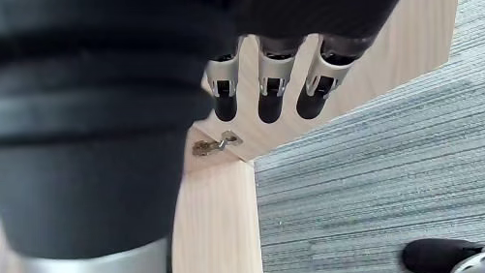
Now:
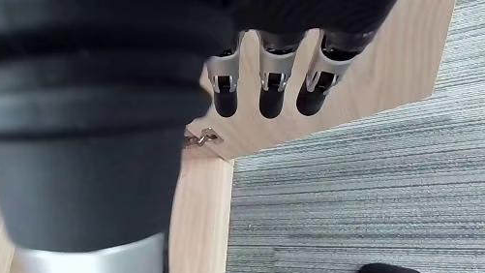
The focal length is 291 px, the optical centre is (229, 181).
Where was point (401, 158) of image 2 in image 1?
[426, 129]
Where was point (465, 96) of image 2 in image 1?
[480, 57]
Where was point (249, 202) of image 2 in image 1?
[275, 200]
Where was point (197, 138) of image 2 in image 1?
[218, 143]
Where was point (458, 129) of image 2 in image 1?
[480, 91]
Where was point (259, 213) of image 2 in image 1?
[289, 208]
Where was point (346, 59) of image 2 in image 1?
on the gripper
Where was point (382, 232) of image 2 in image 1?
[421, 208]
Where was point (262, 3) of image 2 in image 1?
on the gripper
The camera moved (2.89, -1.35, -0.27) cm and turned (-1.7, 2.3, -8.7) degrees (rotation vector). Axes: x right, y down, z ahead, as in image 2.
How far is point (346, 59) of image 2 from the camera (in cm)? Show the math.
Same point in image 1: it moves with the camera, so can't triangulate
Depth: about 11.9 cm
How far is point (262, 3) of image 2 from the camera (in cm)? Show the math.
Same point in image 1: it moves with the camera, so can't triangulate
Depth: about 6.8 cm
